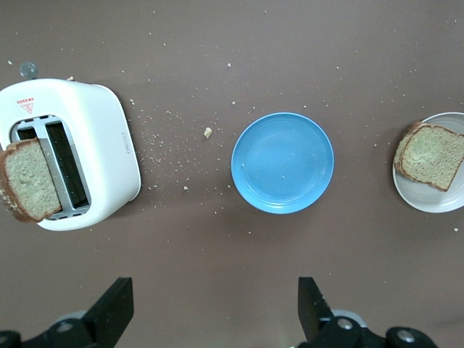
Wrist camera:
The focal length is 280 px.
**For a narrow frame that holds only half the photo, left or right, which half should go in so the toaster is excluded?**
Right

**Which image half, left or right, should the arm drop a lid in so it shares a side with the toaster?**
Left

